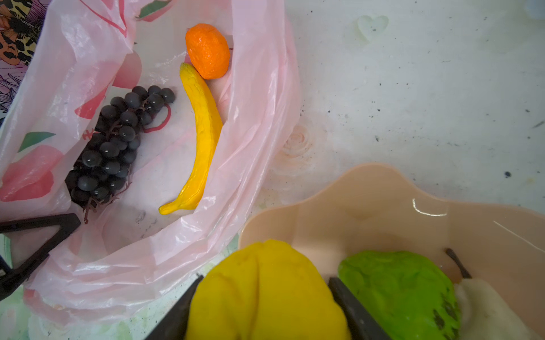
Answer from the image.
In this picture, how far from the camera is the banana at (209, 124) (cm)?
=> around 21.6 centimetres
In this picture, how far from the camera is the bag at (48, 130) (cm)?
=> around 16.8 centimetres
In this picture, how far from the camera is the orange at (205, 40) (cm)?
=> around 22.5 centimetres
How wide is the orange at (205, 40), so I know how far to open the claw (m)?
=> around 0.049 metres
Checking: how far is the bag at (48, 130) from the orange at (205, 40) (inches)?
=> around 6.8 inches
